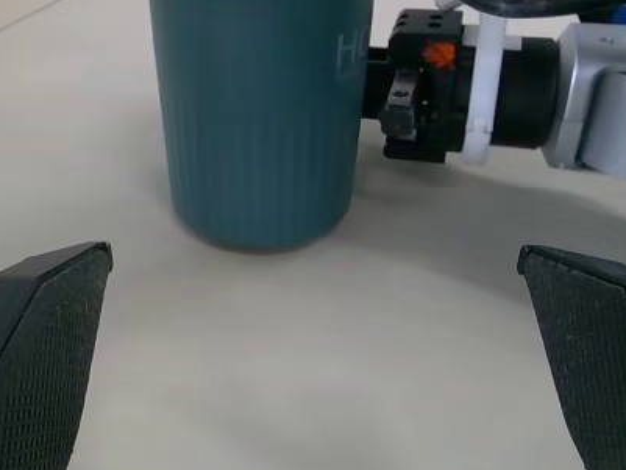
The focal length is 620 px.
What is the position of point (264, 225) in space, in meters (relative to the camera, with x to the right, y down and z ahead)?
(-0.017, -0.003, 0.217)

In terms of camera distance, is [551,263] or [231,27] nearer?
[551,263]

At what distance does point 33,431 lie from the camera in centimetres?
6.9

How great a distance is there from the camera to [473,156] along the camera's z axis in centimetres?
25.0

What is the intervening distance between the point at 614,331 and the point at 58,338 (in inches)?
2.78

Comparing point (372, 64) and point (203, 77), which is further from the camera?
point (372, 64)

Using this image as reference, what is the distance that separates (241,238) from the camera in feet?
0.720

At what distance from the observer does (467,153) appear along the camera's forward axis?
9.83 inches

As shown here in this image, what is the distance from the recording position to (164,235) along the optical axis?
233 millimetres

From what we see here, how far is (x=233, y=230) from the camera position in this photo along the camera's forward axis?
0.714 ft

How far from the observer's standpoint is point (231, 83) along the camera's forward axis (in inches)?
7.35

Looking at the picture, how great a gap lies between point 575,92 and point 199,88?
0.474 feet

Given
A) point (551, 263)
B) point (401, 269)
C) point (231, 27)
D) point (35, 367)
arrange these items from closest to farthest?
1. point (35, 367)
2. point (551, 263)
3. point (231, 27)
4. point (401, 269)

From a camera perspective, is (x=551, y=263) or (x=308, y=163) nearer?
(x=551, y=263)

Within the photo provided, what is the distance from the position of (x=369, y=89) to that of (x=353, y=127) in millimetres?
36

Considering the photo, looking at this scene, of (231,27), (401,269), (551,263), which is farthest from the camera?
(401,269)

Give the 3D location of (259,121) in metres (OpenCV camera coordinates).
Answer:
(-0.017, -0.036, 0.194)

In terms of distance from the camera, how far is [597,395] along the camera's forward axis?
85 mm

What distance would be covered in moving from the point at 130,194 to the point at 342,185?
8.8cm

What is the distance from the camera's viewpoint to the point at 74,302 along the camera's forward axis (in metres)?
0.084

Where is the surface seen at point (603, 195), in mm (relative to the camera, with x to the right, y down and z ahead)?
(132, -18, 289)

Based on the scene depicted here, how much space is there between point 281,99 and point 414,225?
8.9 centimetres

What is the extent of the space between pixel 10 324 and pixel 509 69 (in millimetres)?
224
